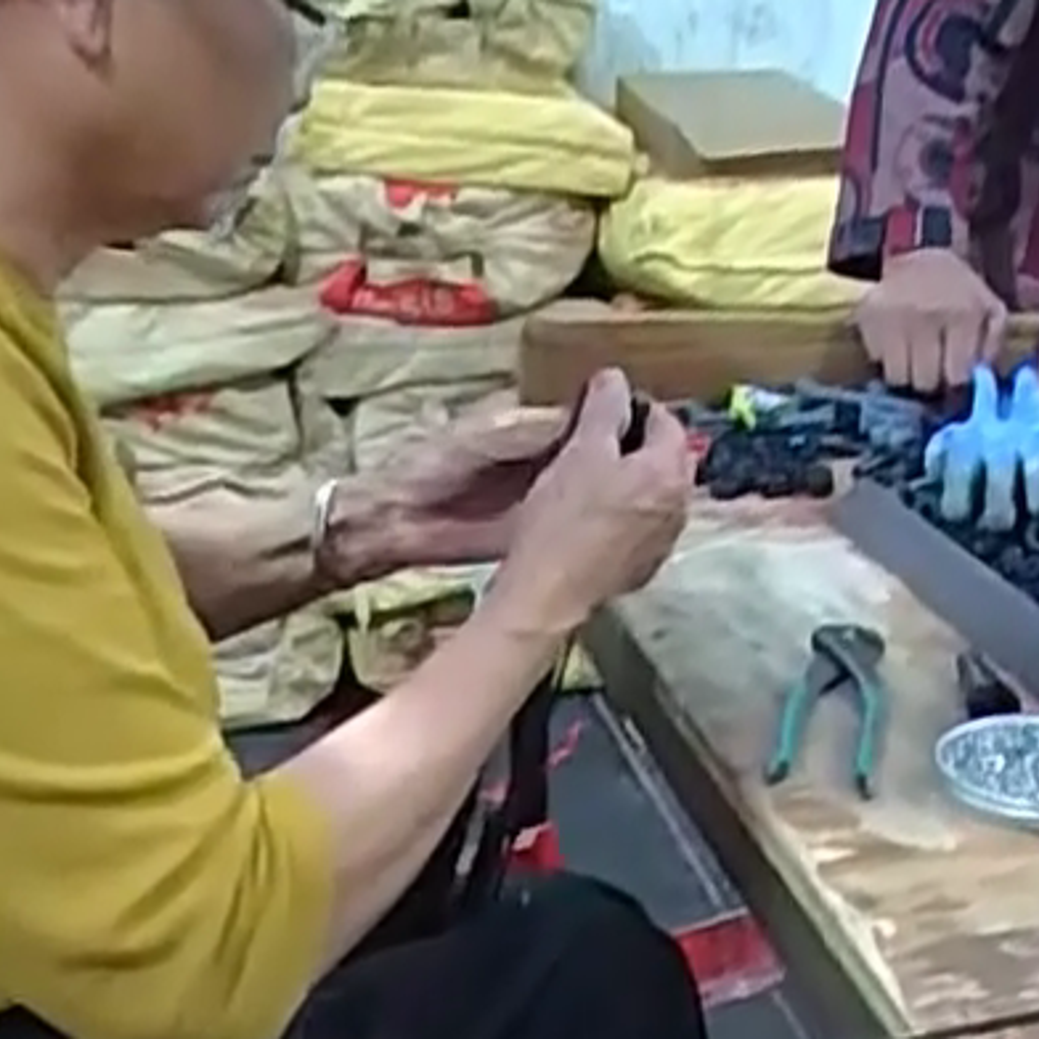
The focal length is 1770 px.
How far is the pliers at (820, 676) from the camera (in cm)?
80.6
